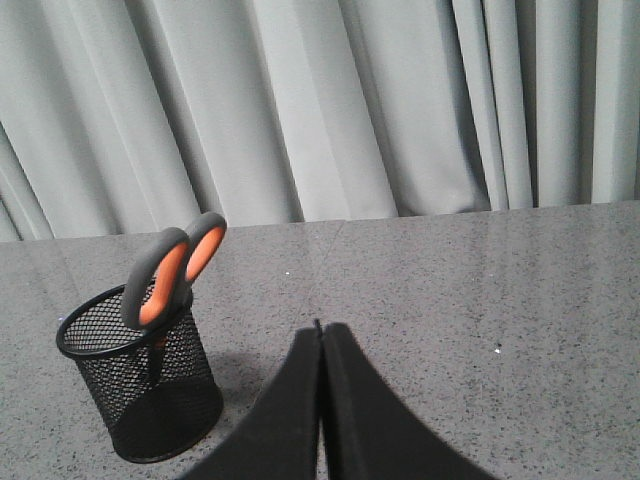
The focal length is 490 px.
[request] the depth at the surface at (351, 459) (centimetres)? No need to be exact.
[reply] 6cm
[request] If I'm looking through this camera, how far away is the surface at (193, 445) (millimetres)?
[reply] 341mm
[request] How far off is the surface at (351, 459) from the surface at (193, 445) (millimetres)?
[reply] 316mm
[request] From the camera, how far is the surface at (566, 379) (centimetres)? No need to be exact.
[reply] 33cm
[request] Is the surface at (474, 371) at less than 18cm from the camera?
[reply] nope
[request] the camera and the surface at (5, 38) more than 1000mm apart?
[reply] nope
